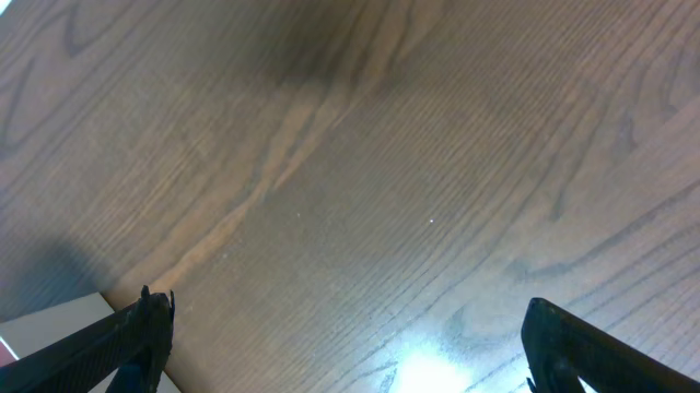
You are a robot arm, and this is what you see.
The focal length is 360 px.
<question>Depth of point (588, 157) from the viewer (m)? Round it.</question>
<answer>0.27 m.</answer>
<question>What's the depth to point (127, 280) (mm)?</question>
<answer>344 mm.</answer>
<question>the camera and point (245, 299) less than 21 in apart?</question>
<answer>Yes.</answer>
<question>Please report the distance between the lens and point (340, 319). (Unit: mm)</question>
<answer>307 mm.</answer>
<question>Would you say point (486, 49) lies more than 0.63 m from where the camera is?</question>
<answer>No.</answer>
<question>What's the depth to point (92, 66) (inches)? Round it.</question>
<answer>14 in.</answer>
